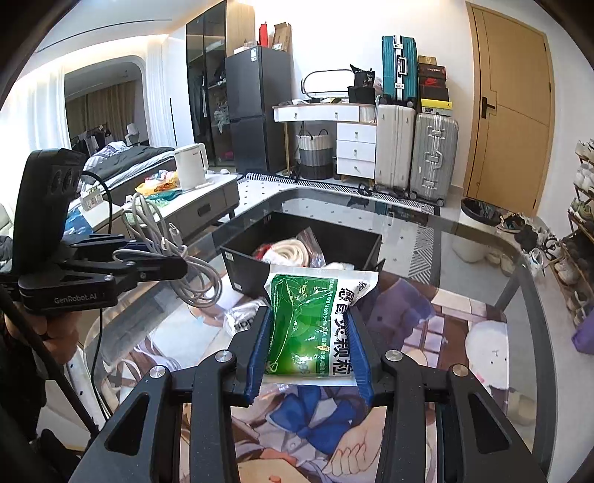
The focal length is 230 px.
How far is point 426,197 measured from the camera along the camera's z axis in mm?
1598

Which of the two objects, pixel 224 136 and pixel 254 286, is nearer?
pixel 254 286

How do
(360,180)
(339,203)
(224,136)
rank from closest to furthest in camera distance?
1. (339,203)
2. (360,180)
3. (224,136)

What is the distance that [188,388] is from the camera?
6.3 centimetres

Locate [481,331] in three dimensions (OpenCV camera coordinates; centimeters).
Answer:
(23.6, 9.9, 23.4)

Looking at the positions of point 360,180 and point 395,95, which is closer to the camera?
point 395,95

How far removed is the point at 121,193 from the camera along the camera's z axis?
47.80 inches

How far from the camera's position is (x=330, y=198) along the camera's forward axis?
615 mm

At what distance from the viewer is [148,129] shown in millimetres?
2430

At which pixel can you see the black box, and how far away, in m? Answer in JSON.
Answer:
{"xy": [245, 273], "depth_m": 0.273}

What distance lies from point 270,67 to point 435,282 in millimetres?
2341

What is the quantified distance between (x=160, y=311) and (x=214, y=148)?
2.814 metres

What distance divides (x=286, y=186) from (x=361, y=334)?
1938 mm

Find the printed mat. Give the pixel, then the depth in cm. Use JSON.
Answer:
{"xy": [408, 316], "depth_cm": 27.1}

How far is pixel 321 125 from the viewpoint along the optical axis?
6.699ft

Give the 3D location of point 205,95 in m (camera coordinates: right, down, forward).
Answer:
(-1.234, -1.953, 2.014)

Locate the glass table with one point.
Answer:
(483,238)

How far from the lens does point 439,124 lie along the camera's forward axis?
1.226 m

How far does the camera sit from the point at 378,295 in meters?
0.304

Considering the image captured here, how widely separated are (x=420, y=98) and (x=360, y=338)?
1.914m

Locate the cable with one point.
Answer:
(156,238)
